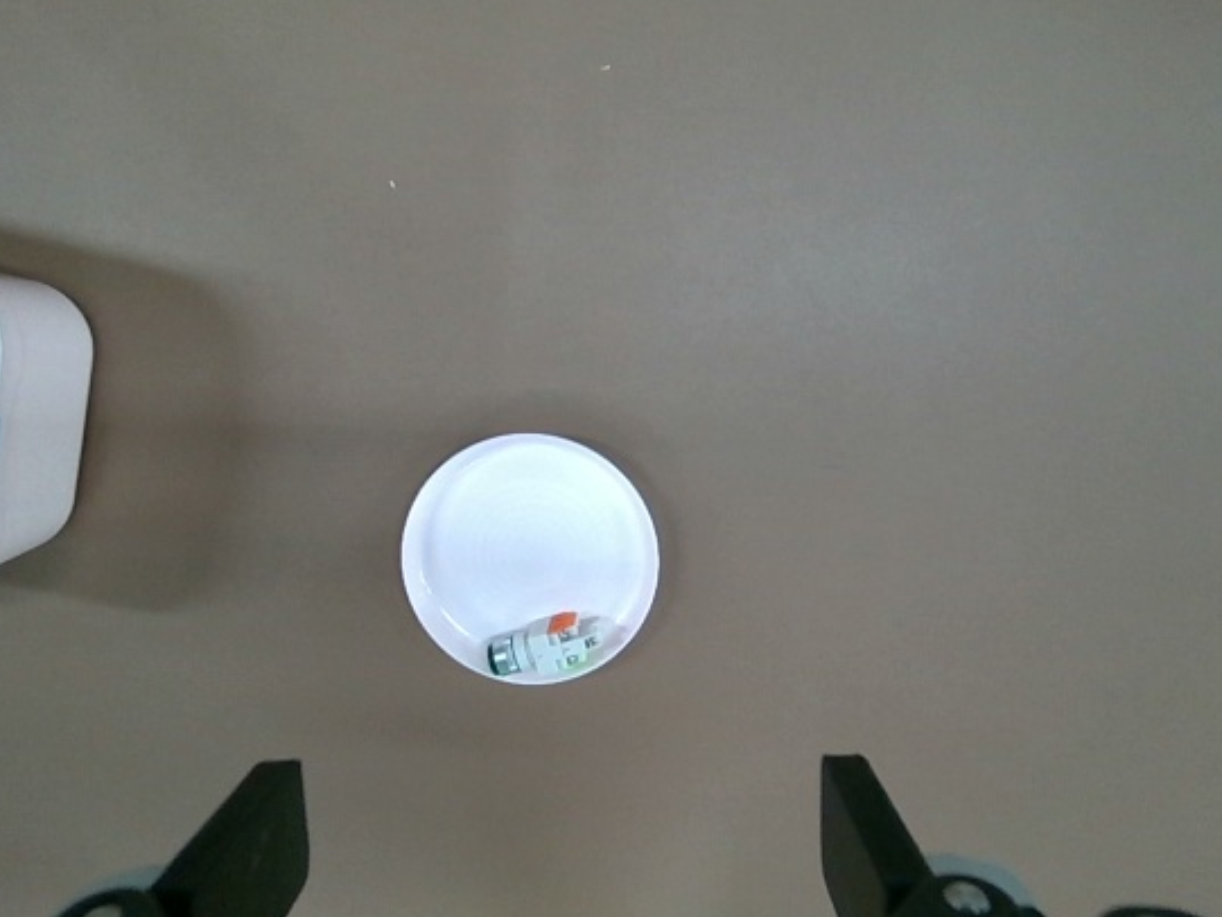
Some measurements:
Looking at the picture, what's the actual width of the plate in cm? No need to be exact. 18 cm
